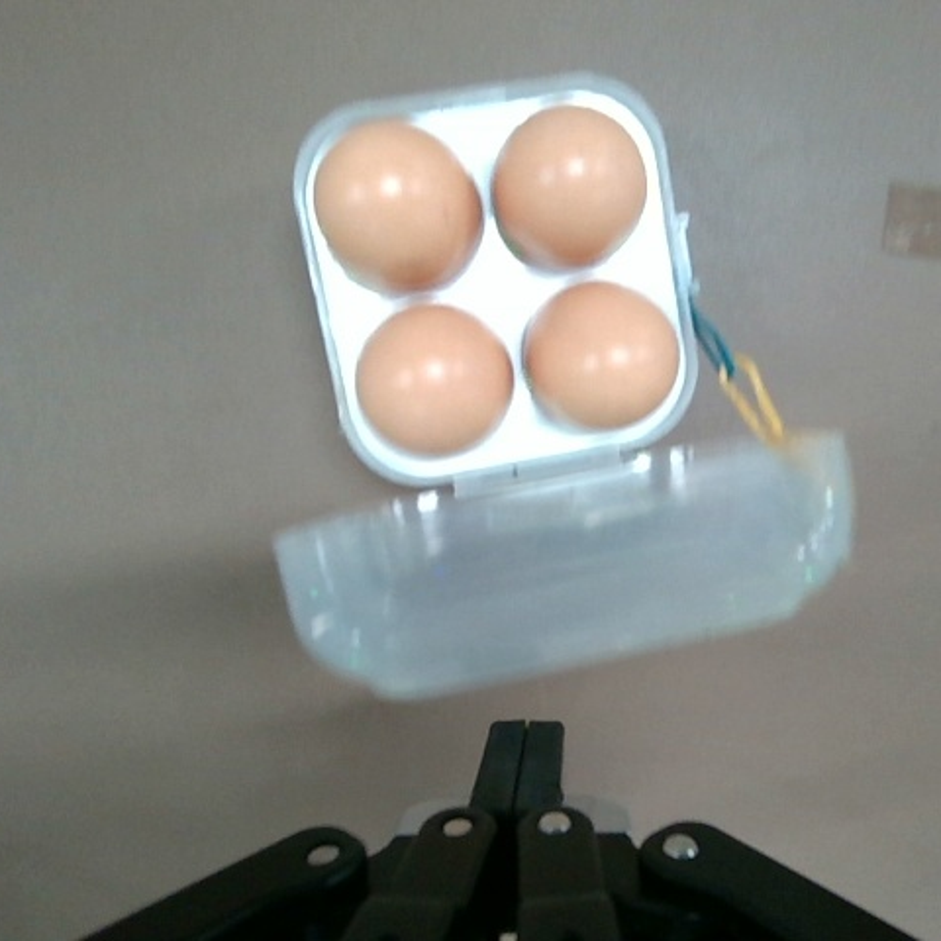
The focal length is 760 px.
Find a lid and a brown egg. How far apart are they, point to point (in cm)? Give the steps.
Lid: pixel (432, 593), depth ~ 20.7 cm
Brown egg: pixel (396, 197), depth ~ 18.8 cm
Offset across the image ~ 10.1 cm
Depth offset = 20.7 - 18.8 = 1.9 cm
Straight-line distance = sqrt(offset across the image**2 + depth offset**2) = sqrt(10.1**2 + 1.9**2) = 10.3 cm
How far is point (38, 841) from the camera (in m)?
0.242
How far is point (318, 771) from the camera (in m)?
0.252
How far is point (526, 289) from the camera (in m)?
0.213
